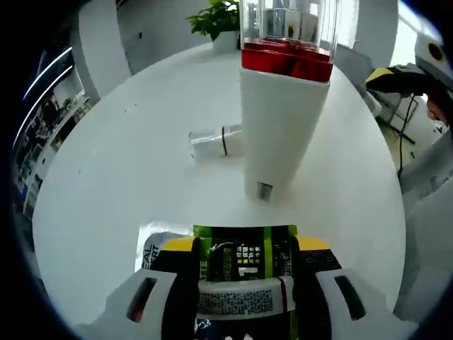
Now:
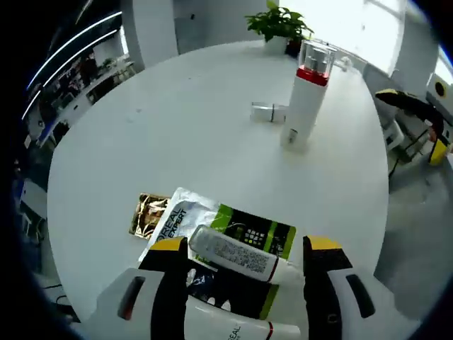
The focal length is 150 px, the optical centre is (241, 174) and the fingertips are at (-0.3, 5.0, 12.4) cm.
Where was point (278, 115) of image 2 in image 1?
[233, 145]
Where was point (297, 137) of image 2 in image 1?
[272, 192]
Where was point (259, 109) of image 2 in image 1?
[201, 143]
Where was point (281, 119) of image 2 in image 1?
[239, 150]
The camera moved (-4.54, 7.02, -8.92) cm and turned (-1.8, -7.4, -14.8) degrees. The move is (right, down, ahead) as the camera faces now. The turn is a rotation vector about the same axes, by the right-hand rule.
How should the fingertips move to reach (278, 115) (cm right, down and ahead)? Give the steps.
Match in image 1: (233, 145)
Lens distortion: too large to triangulate
Depth ≈ 24.9 cm
Right of the camera ≈ 6.7 cm
Down from the camera ≈ -10.7 cm
From the fingertips = (right, down, depth) - fingertips = (6.7, -10.7, 24.9) - (-0.3, 5.0, 12.4) = (7.0, -15.7, 12.5) cm
Between the fingers? no
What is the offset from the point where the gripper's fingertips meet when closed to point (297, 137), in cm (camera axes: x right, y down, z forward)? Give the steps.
Match in image 1: (272, 192)
Lens distortion: small
Without the rotation = (272, 192) rotated by (1.8, 7.4, 14.8) degrees = (287, 198)
Parallax in y = 198 - 137 = 61 px
Pixels from centre = 198 - 174 = 24 px
Depth = (focal length × move down - pixels from centre × move ahead) / parallax = (150 × 7.02 - 24 × (-8.92)) / 61 = (1053 - (-214.08)) / 61 = 1267.08 / 61 = 20.8 cm
Right of the camera ≈ 8.3 cm
Down from the camera ≈ -5.4 cm
From the fingertips = (right, down, depth) - fingertips = (8.3, -5.4, 20.8) - (-0.3, 5.0, 12.4) = (8.6, -10.4, 8.4) cm
Between the fingers? no
